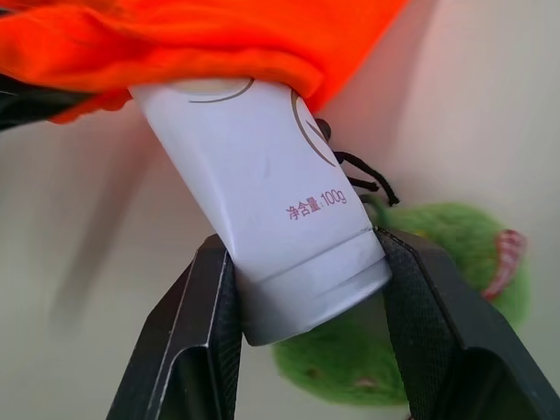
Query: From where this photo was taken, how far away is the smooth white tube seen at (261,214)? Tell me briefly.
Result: Roughly 3.2 inches.
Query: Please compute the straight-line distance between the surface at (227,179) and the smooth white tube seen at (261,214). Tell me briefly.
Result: Best guess: 0.5 inches.
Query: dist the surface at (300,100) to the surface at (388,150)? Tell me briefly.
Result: Looks like 1.8 inches.
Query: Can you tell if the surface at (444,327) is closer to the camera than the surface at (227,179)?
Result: Yes
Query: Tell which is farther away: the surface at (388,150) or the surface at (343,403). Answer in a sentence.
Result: The farther one is the surface at (388,150).
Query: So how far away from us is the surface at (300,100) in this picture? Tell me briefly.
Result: 3.9 inches, roughly.
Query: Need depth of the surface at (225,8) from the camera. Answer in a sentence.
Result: That's 3.6 inches.
